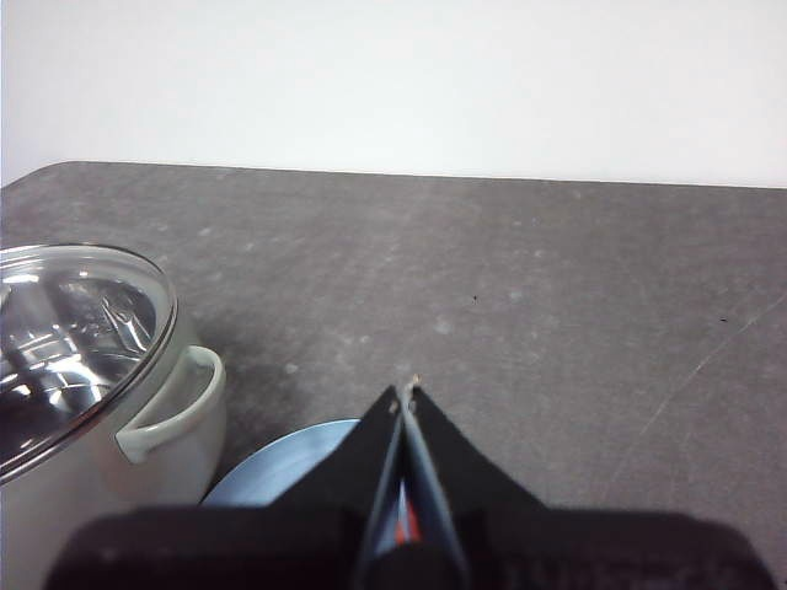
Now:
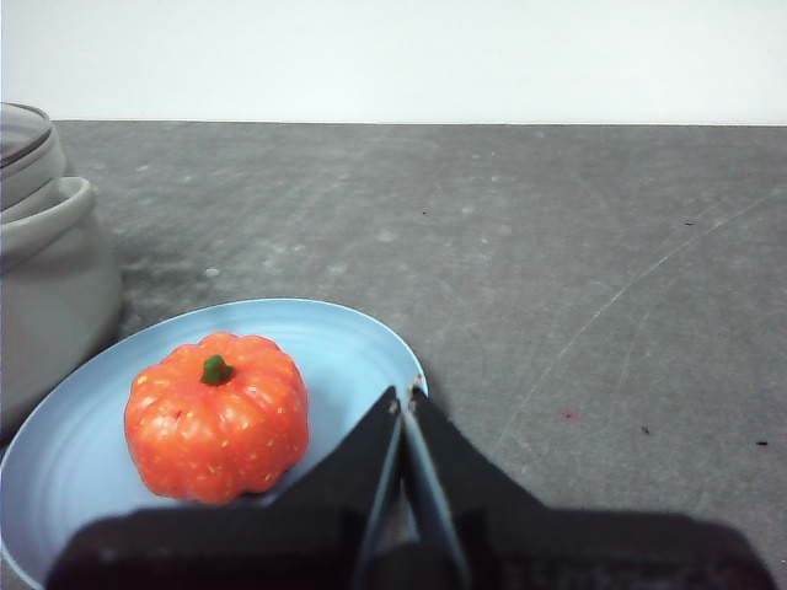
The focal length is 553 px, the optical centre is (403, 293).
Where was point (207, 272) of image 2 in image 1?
[286, 368]
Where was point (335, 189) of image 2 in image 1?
[389, 264]
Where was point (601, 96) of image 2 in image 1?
[637, 156]
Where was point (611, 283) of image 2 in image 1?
[655, 393]
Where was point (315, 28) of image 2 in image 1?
[360, 88]
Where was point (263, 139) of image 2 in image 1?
[312, 194]
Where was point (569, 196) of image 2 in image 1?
[610, 280]
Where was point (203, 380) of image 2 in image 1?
hidden
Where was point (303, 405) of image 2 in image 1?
hidden
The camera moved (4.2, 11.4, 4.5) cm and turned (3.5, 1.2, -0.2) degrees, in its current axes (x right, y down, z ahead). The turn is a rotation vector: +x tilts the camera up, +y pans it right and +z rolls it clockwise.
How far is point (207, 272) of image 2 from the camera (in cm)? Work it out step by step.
Same point in image 1: (286, 368)
Lens distortion: small
Without the rotation = (286, 368) rotated by (-3.5, -1.2, 0.2) degrees = (272, 403)
Shift in y = 403 - 272 = 131 px
Pixels from centre = 403 - 293 = 110 px
Depth = (focal length · move down - pixels from centre · move ahead) / shift = (553 · 11.4 - 110 · 4.5) / 131 = (6304.2 - 495) / 131 = 5809.2 / 131 = 44.3 cm
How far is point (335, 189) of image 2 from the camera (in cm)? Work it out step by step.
Same point in image 1: (389, 264)
Lens distortion: small
Without the rotation = (389, 264) rotated by (-3.5, -1.2, 0.2) degrees = (377, 298)
Shift in y = 298 - 189 = 109 px
Pixels from centre = 298 - 293 = 5 px
Depth = (focal length · move down - pixels from centre · move ahead) / shift = (553 · 11.4 - 5 · 4.5) / 109 = (6304.2 - 22.5) / 109 = 6281.7 / 109 = 57.6 cm
